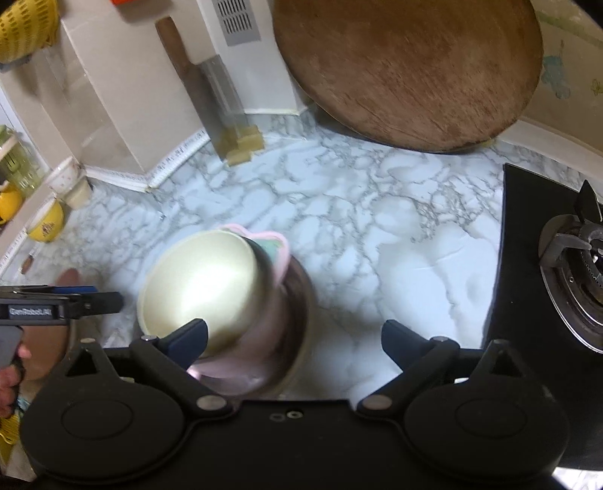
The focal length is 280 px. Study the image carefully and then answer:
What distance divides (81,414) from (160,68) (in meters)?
0.486

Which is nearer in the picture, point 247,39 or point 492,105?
point 492,105

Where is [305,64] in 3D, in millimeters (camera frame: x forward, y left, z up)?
(361, -15, 296)

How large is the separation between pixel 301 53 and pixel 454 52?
22.3cm

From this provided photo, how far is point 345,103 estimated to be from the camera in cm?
39.5

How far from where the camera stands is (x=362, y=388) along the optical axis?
0.226 meters

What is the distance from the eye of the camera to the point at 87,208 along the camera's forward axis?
1.901 ft

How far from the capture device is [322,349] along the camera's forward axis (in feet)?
0.845

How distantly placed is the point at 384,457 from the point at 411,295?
251 mm

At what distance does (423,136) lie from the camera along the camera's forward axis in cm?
37.6

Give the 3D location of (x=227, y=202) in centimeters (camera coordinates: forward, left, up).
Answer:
(42.5, 10.7, 8.4)

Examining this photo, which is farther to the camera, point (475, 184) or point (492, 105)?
point (475, 184)

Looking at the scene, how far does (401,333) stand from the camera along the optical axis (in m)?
0.118

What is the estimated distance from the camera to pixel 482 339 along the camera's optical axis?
8.72 inches

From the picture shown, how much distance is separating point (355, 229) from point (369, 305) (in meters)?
0.104

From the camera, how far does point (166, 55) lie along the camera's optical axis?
339mm

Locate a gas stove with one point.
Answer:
(558, 256)

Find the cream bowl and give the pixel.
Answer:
[200, 287]

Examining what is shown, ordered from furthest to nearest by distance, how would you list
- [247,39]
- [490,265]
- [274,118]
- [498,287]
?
1. [274,118]
2. [247,39]
3. [490,265]
4. [498,287]
